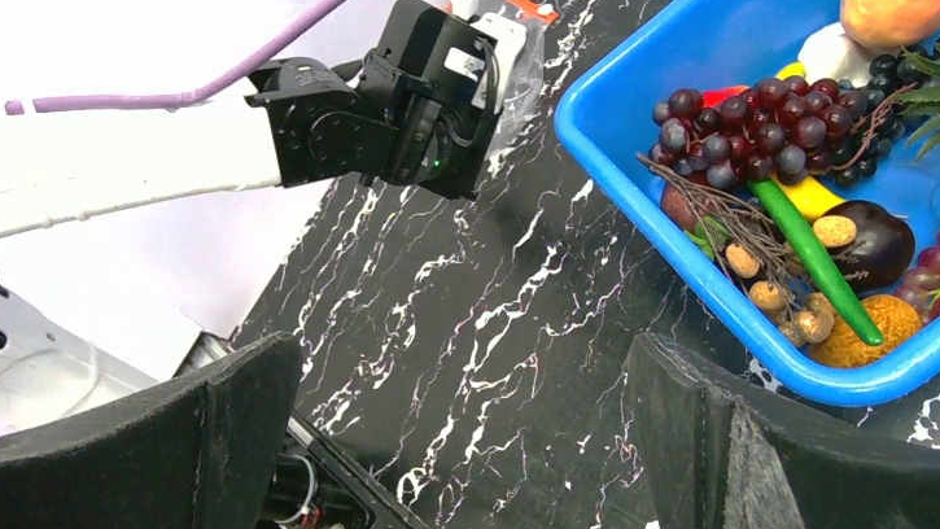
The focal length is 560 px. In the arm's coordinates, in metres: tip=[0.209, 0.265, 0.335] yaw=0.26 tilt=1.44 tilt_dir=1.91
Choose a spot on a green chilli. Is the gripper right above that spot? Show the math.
Green chilli: at (805, 254)
Spot straight below the gripper: (712, 506)
Offset right in the image ≈ 0.099 m
Offset up in the image ≈ 0.116 m
Image right, in the arm's axes = (cos(yaw), sin(yaw)) = (cos(0.26), sin(0.26)) = (0.966, 0.257)
Image up, in the arm's axes = (-sin(yaw), cos(yaw)) = (-0.257, 0.966)
Move = offset right * image right + offset up * image up = 0.099 * (0.966, 0.257) + 0.116 * (-0.257, 0.966) = (0.066, 0.137) m
Goal = tip + move = (0.209, 0.265) + (0.066, 0.137) = (0.275, 0.402) m
Distance to move = sqrt(0.066^2 + 0.137^2) = 0.152 m
Lined up (within 0.02 m)? 0.152 >= 0.02, so no
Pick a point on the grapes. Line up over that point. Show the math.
Grapes: at (747, 125)
Spot straight below the gripper: (712, 506)
Offset right in the image ≈ 0.094 m
Offset up in the image ≈ 0.240 m
Image right, in the arm's axes = (cos(yaw), sin(yaw)) = (cos(0.26), sin(0.26)) = (0.966, 0.257)
Image up, in the arm's axes = (-sin(yaw), cos(yaw)) = (-0.257, 0.966)
Move = offset right * image right + offset up * image up = 0.094 * (0.966, 0.257) + 0.240 * (-0.257, 0.966) = (0.029, 0.256) m
Goal = tip + move = (0.209, 0.265) + (0.029, 0.256) = (0.238, 0.521) m
Distance to move = sqrt(0.029^2 + 0.256^2) = 0.258 m
Lined up before the move (within 0.02 m)? 0.258 >= 0.02, so no
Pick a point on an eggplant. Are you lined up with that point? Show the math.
Eggplant: at (870, 241)
Spot straight below the gripper: (712, 506)
Offset right in the image ≈ 0.138 m
Offset up in the image ≈ 0.132 m
Image right, in the arm's axes = (cos(yaw), sin(yaw)) = (cos(0.26), sin(0.26)) = (0.966, 0.257)
Image up, in the arm's axes = (-sin(yaw), cos(yaw)) = (-0.257, 0.966)
Move = offset right * image right + offset up * image up = 0.138 * (0.966, 0.257) + 0.132 * (-0.257, 0.966) = (0.099, 0.163) m
Goal = tip + move = (0.209, 0.265) + (0.099, 0.163) = (0.308, 0.428) m
Distance to move = sqrt(0.099^2 + 0.163^2) = 0.191 m
Lined up (within 0.02 m)? 0.191 >= 0.02, so no
